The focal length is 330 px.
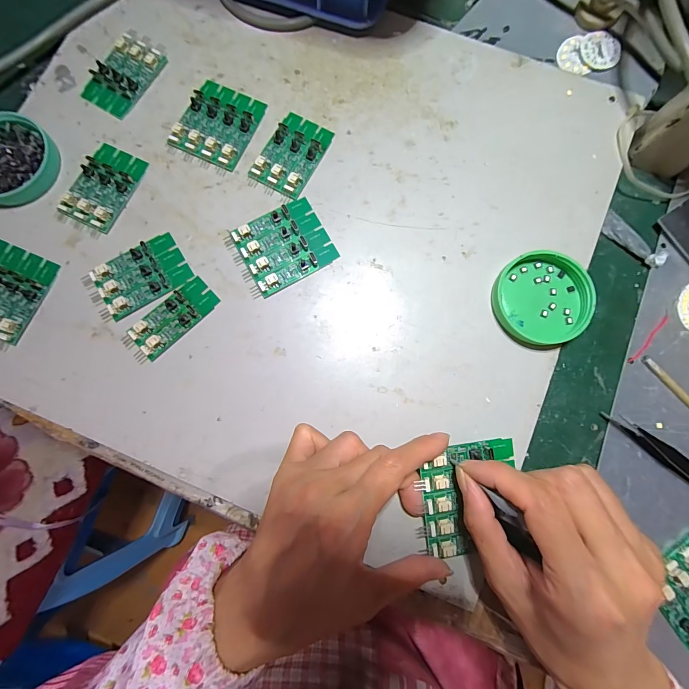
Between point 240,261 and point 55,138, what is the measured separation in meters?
0.172

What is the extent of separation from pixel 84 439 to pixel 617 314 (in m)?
0.388

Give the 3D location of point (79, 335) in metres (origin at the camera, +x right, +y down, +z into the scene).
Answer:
(-0.184, -0.006, 0.231)

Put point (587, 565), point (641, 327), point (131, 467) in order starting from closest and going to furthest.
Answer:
point (587, 565), point (131, 467), point (641, 327)

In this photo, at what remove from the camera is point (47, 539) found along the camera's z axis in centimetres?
43.0

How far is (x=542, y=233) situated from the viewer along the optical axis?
0.809 feet

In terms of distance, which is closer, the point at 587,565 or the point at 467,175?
the point at 587,565

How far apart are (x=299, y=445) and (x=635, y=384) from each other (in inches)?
9.51

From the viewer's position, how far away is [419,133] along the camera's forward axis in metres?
0.257

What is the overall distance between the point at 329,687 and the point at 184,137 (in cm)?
46.0

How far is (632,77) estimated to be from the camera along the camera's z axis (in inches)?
10.31

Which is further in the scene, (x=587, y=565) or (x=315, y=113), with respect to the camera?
(x=315, y=113)

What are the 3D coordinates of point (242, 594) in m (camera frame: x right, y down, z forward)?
(-0.052, 0.127, 0.169)

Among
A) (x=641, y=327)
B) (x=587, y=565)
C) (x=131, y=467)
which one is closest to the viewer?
(x=587, y=565)

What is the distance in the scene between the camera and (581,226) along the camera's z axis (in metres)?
0.245

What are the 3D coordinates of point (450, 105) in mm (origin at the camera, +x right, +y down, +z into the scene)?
(83, -187, 261)

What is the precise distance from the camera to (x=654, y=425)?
9.23 inches

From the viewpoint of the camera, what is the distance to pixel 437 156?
25.5 cm

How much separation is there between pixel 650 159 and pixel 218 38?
0.356 m

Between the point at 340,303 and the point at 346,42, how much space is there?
21.7cm

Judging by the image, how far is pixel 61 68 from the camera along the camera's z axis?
26.5 centimetres

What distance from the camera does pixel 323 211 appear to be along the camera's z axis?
0.248 meters
